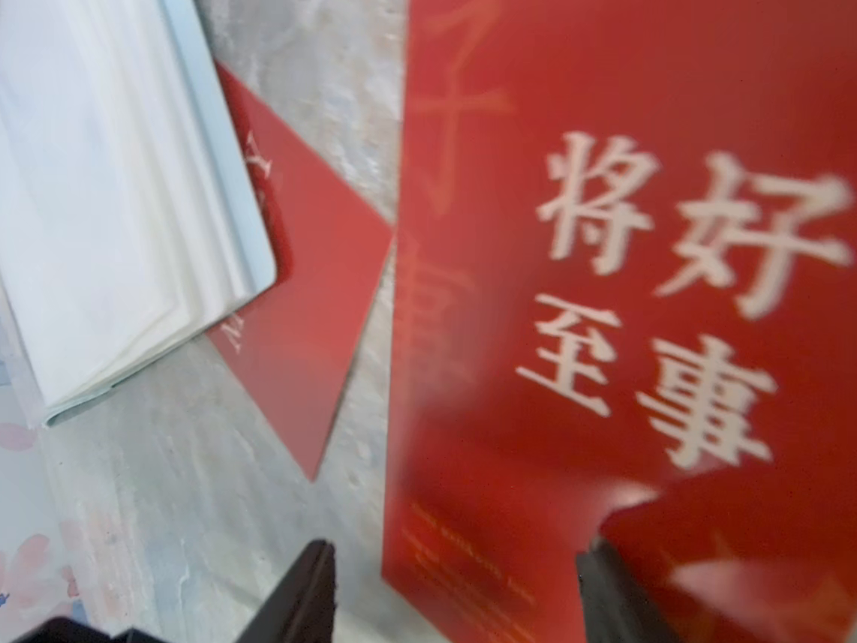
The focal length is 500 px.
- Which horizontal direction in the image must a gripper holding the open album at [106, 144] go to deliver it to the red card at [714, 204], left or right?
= right
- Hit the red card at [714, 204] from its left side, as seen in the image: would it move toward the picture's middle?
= no
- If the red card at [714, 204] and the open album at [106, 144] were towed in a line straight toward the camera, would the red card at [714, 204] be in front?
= yes
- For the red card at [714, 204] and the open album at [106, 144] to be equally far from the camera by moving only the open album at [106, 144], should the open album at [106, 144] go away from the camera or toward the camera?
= toward the camera
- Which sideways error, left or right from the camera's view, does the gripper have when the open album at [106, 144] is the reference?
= right
